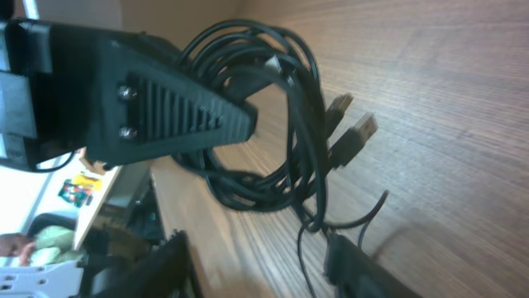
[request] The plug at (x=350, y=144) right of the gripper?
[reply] Yes
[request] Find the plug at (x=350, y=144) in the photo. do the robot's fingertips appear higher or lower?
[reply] Lower
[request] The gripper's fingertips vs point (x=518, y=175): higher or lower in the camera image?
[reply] Lower
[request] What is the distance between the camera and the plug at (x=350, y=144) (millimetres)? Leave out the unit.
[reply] 140
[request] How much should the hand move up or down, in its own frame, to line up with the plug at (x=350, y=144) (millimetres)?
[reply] 15 up
